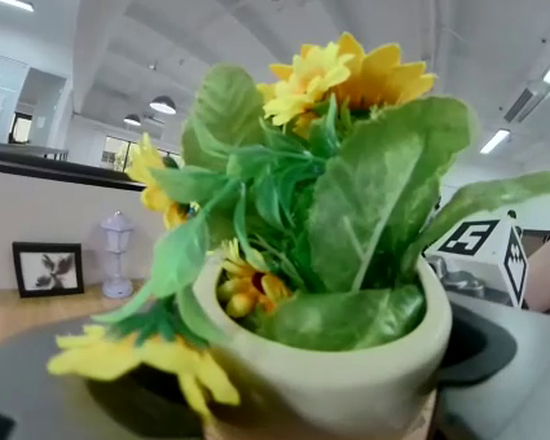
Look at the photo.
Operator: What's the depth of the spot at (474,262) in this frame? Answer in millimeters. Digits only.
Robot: 102
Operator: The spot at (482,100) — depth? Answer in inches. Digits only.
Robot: 72
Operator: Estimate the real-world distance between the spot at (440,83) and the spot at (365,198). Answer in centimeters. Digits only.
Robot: 392
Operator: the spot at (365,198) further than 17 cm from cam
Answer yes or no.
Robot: no
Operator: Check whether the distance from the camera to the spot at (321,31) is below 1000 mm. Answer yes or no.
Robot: no
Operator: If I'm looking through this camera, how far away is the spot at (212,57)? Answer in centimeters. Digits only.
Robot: 313
